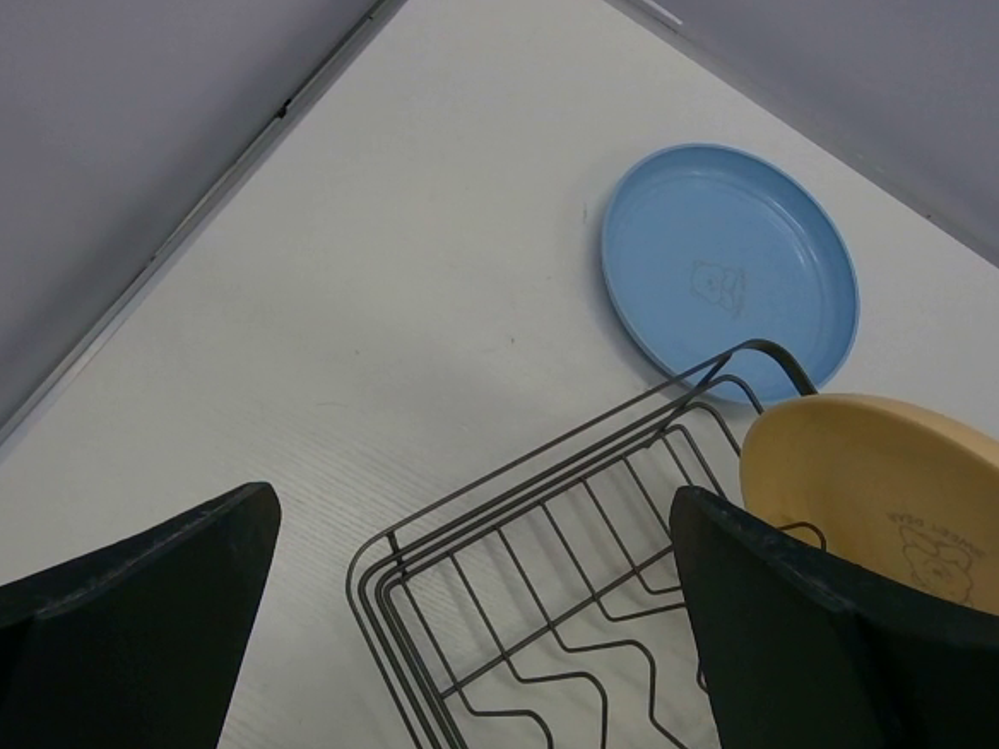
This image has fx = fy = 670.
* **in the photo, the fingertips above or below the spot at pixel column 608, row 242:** below
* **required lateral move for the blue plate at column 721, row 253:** right
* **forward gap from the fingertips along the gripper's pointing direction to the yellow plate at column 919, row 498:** 67 mm
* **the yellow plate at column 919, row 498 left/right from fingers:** right: 178 mm
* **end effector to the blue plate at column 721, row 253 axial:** 321 mm
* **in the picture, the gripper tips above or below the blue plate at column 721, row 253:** below
